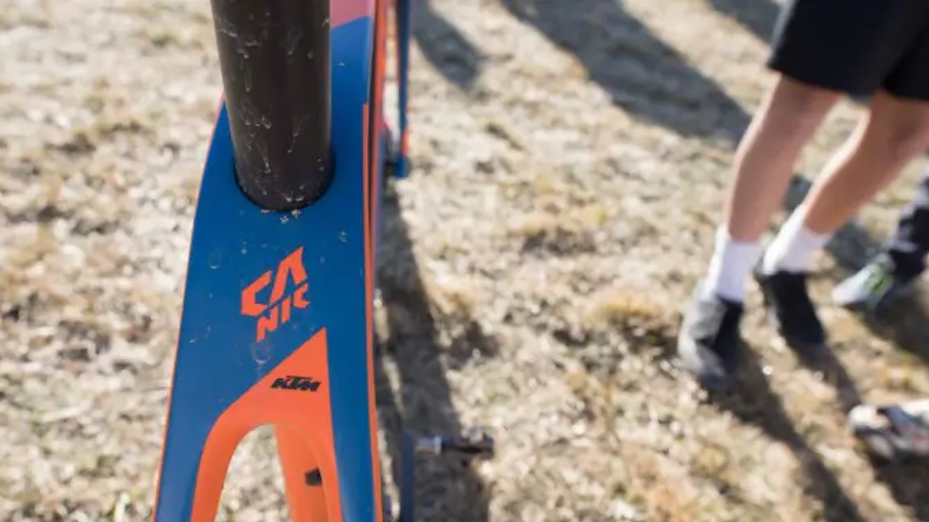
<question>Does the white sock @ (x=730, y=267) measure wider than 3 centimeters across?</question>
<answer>yes</answer>
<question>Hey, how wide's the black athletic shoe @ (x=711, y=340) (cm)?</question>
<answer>10 centimeters</answer>
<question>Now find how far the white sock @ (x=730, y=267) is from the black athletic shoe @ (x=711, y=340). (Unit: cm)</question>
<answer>13 centimeters</answer>
